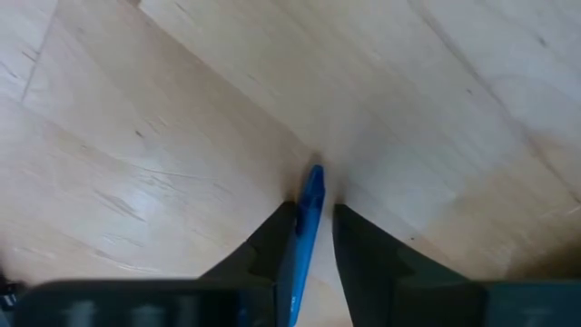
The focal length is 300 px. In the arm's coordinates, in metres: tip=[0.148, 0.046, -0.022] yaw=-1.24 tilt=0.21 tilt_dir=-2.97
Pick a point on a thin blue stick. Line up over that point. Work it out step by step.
Thin blue stick: pixel (309, 218)
Where the gripper would land: (319, 211)
Gap right in the image ≈ -0.004 m
Gap up in the image ≈ 0.007 m, after correcting for the viewing angle (in raw pixels, the point is below the landing spot)
Image right, in the arm's axes = (cos(yaw), sin(yaw)) = (cos(-1.24), sin(-1.24)) = (0.325, -0.946)
Image up, in the arm's axes = (-sin(yaw), cos(yaw)) = (0.946, 0.325)
Move = gap right × image right + gap up × image up = -0.004 × (0.325, -0.946) + 0.007 × (0.946, 0.325) = (0.005, 0.006) m
New position = tip + move = (0.148, 0.046) + (0.005, 0.006) = (0.153, 0.052) m
Distance to move = √(0.005² + 0.006²) = 0.008 m
Lined up before moving (within 0.02 m)? 0.008 < 0.02, so yes
